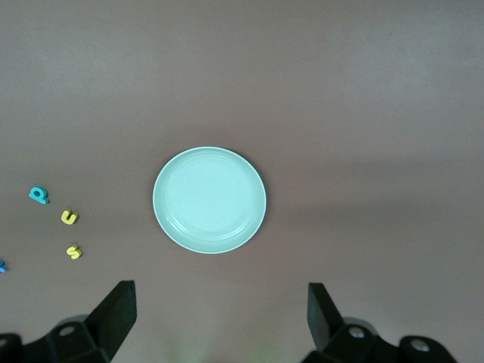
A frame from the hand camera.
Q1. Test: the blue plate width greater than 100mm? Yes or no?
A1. yes

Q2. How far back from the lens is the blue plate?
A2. 529mm

